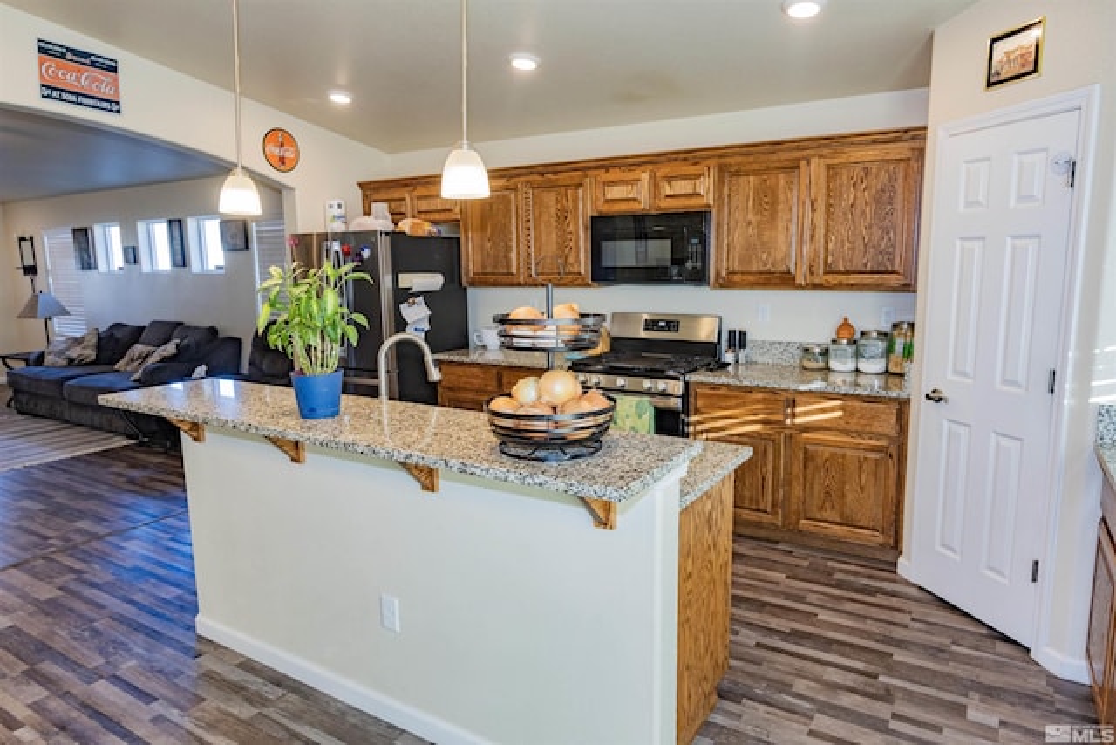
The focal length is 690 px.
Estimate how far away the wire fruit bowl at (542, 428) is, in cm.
171.3
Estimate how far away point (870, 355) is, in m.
3.75
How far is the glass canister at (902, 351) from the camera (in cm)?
368.9
